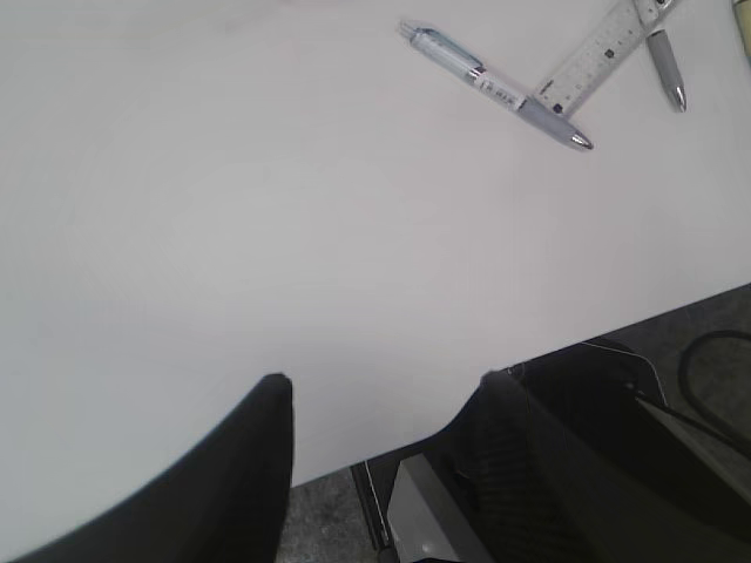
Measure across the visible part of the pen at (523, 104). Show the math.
Physical span ≈ 14.9 cm
Edges: (400, 22), (591, 149)
Span in pixels = √((591 − 400)² + (149 − 22)²) = 229 px
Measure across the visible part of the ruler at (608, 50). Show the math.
Physical span ≈ 2.7 cm
Edges: (591, 34), (621, 62)
Span in pixels = √((621 − 591)² + (62 − 34)²) = 41 px
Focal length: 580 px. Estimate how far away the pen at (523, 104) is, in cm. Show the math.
Distance = focal length × physical span ÷ span in pixels = 580 × 14.9 ÷ 229 = 37.7 cm
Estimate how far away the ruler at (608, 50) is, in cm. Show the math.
Distance = focal length × physical span ÷ span in pixels = 580 × 2.7 ÷ 41 = 38.2 cm
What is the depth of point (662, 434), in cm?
75.7
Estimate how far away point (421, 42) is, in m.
0.38
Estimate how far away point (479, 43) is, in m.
0.39
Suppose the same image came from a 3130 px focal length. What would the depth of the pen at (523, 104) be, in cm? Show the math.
Distance = focal length × physical span ÷ span in pixels = 3130 × 14.9 ÷ 229 = 203.7 cm
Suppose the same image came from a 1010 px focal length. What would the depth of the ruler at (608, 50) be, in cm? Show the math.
Distance = focal length × physical span ÷ span in pixels = 1010 × 2.7 ÷ 41 = 66.5 cm
